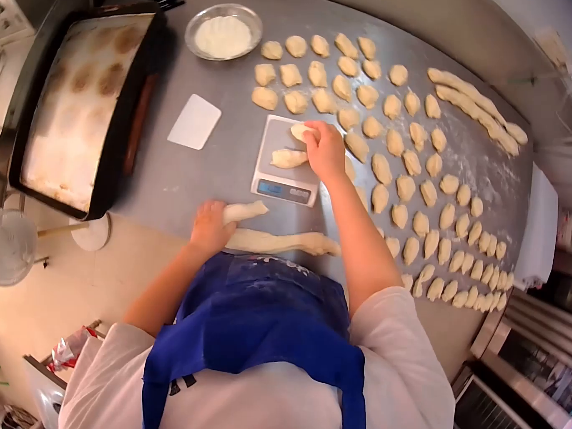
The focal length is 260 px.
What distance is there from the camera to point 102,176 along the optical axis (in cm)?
46.5

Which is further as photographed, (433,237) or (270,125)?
(433,237)

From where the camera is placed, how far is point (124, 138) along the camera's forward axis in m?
0.509

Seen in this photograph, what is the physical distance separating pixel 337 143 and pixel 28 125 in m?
0.888

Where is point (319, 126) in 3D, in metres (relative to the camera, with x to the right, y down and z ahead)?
(0.071, -0.176, 0.491)

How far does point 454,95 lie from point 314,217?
0.575 m

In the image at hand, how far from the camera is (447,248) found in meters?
0.636

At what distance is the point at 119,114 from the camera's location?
1.505ft

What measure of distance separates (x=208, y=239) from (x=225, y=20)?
22.61 inches

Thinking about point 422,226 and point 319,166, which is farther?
point 422,226

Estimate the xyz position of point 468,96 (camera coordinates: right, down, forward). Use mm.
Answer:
(582, -346, 575)

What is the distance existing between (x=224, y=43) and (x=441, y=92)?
630mm

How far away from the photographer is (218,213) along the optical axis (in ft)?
1.753

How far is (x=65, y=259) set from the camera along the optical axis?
3.968 feet

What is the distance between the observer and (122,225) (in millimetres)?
1248

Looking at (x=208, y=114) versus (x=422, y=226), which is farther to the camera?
(x=422, y=226)

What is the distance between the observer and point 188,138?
1.823 feet

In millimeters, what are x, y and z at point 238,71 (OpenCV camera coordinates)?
(-108, -360, 562)

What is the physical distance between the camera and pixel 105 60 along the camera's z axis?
1.490ft

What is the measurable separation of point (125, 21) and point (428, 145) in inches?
36.70

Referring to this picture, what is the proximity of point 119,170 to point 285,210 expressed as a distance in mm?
424
